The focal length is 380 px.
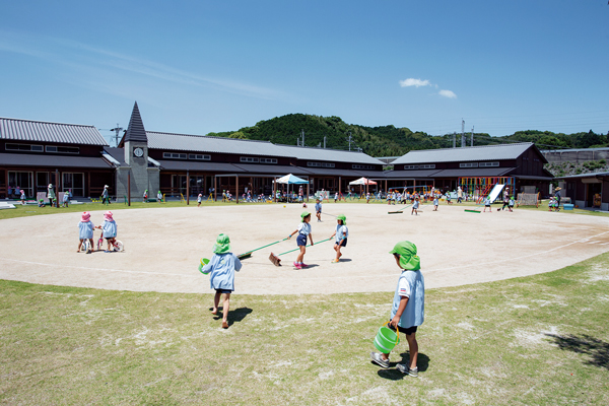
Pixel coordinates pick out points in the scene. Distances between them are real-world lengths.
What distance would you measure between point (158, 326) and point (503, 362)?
5217mm

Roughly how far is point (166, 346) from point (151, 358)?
0.39m

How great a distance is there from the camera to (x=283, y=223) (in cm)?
2109

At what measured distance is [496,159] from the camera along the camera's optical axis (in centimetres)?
5269

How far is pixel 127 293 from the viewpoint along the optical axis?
313 inches

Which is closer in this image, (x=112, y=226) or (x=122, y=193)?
(x=112, y=226)

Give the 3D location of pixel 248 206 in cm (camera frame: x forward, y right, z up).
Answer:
(3500, -523, -33)

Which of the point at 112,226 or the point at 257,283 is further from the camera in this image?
the point at 112,226

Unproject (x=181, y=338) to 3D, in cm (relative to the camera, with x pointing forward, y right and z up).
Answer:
(580, -190, -208)

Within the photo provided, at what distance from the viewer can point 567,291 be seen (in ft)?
27.1

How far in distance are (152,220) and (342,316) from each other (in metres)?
17.7

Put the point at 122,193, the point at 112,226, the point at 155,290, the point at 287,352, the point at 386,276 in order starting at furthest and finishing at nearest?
the point at 122,193 > the point at 112,226 > the point at 386,276 > the point at 155,290 > the point at 287,352

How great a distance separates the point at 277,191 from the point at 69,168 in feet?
68.9

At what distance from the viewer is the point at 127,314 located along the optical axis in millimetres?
6773

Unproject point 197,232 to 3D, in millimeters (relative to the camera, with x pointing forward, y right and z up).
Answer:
(17281, -4911, -1373)

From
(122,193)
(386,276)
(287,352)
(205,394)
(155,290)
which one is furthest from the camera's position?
(122,193)

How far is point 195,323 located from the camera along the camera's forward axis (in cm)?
642

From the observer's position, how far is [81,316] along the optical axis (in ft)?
21.8

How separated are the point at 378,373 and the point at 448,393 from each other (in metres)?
0.86

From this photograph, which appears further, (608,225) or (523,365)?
(608,225)

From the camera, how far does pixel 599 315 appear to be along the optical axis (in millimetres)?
6840

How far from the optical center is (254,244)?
14500 millimetres

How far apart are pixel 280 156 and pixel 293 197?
42.5 feet
